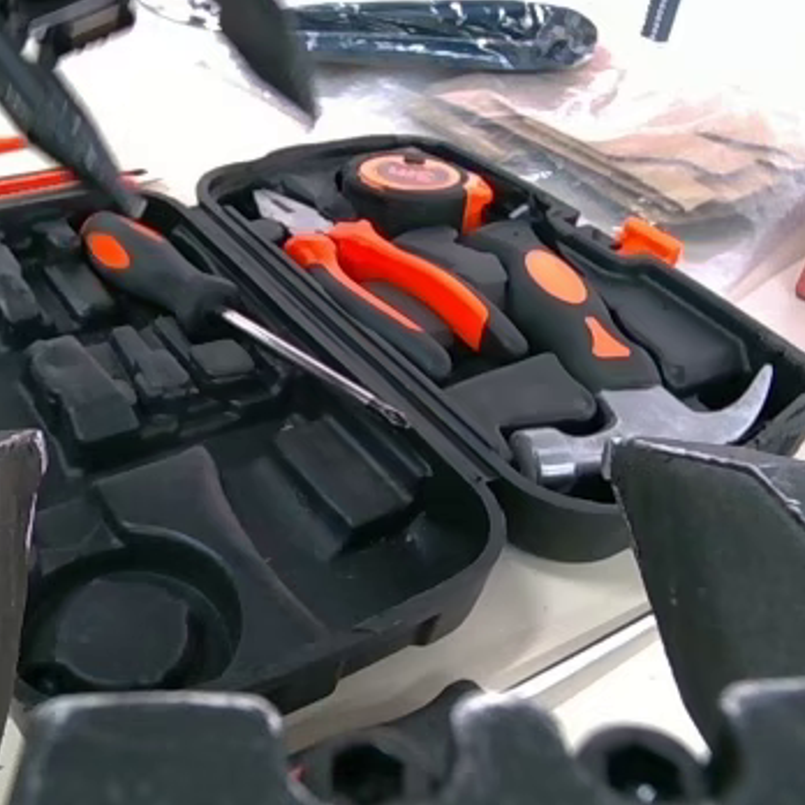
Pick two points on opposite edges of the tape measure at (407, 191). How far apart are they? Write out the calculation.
Actual size ≈ 6.4 cm
Opposite edges: (346, 195), (489, 186)
Apparent size = √((489 - 346)² + (195 - 186)²) = 143 px
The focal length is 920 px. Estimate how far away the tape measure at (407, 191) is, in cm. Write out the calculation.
Depth = focal length · actual size / apparent size = 920 · 6.4 / 143 = 41.2 cm
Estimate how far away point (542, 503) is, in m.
0.25
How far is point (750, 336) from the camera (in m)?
0.32
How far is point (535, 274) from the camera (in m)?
0.34
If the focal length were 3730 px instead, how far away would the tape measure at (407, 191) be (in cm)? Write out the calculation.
Depth = focal length · actual size / apparent size = 3730 · 6.4 / 143 = 166.9 cm
